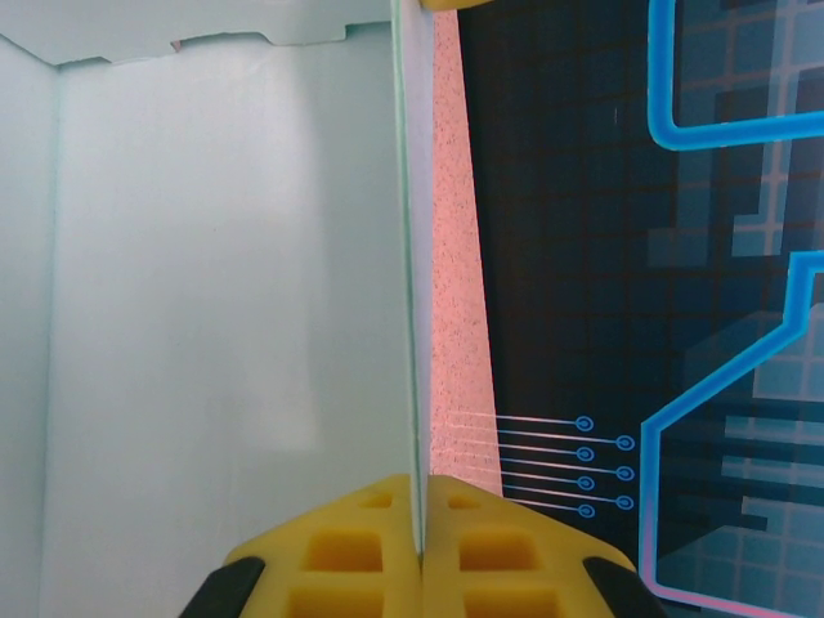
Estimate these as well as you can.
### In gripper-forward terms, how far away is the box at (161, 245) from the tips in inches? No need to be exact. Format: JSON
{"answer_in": 2}

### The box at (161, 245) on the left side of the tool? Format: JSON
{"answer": true}

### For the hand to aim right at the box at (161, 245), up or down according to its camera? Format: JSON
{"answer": "up"}

